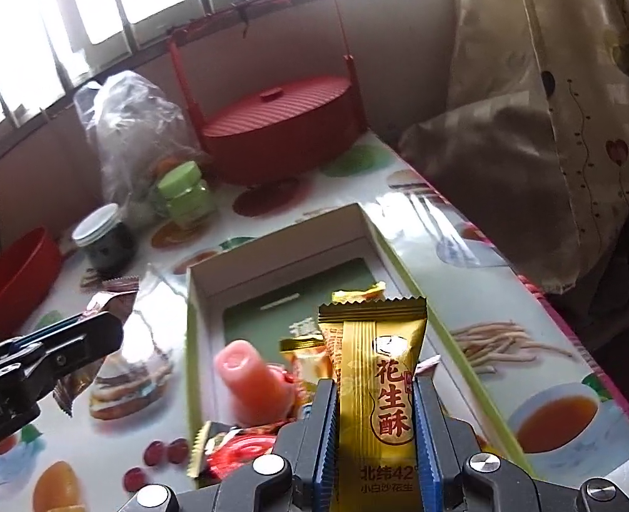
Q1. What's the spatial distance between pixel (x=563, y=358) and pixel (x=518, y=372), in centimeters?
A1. about 3.0 centimeters

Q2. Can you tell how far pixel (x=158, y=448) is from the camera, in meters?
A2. about 0.221 meters

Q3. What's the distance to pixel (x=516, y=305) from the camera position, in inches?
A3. about 8.7 inches

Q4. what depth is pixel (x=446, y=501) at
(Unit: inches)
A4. about 2.5 inches

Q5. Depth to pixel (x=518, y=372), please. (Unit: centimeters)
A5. about 18.7 centimeters

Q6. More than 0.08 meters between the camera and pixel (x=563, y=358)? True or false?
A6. true

